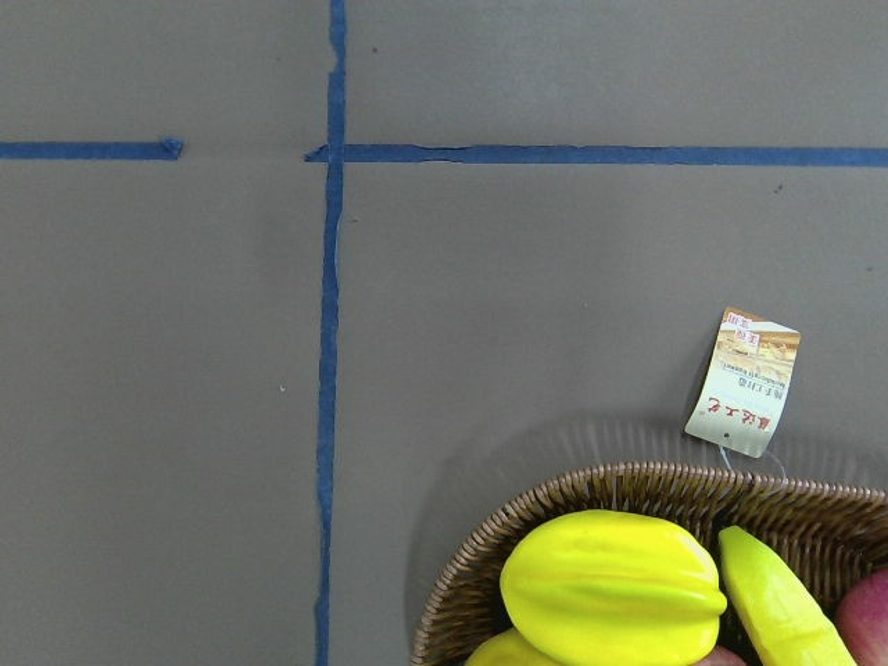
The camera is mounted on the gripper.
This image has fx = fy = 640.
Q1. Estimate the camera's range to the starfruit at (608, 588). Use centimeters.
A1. About 27.9 centimeters

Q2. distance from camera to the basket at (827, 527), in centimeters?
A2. About 32.5 centimeters

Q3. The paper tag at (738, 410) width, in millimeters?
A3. About 42 millimeters

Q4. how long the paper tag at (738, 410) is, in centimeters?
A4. About 7.1 centimeters

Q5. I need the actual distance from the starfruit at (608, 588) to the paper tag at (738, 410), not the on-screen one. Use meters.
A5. About 0.124 meters

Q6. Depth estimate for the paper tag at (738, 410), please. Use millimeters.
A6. About 338 millimeters

